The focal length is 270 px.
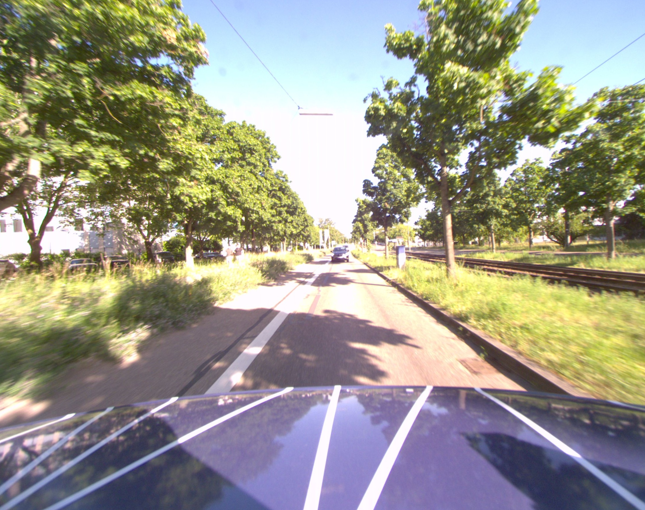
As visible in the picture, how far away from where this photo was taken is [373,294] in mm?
9253

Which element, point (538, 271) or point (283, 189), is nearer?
point (538, 271)

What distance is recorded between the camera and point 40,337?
3.81m

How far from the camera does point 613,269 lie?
485 inches

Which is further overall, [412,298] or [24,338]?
[412,298]

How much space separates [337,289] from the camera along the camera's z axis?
10611 millimetres

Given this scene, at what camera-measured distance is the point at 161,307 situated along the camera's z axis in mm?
5717

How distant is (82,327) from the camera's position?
429 cm

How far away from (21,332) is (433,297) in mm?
7823

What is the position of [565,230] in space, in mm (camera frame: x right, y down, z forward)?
(30898, -3113, 32584)

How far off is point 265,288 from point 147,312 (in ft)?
20.1

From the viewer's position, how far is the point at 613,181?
496 inches

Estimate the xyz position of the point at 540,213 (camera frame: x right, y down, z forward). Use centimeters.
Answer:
(3448, -648, 4066)

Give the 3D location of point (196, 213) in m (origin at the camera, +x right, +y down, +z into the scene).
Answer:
(-8.19, -2.73, 18.34)

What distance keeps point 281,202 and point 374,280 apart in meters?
21.1

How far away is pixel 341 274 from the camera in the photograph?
53.5ft

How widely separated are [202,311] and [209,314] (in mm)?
186

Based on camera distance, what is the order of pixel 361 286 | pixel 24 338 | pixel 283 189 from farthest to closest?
1. pixel 283 189
2. pixel 361 286
3. pixel 24 338

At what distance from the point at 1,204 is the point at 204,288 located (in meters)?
6.66

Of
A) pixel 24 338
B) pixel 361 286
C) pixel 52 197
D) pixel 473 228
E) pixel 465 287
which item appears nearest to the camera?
pixel 24 338

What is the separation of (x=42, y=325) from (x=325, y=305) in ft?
18.2

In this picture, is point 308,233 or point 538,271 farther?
point 308,233

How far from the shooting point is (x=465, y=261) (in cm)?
2513
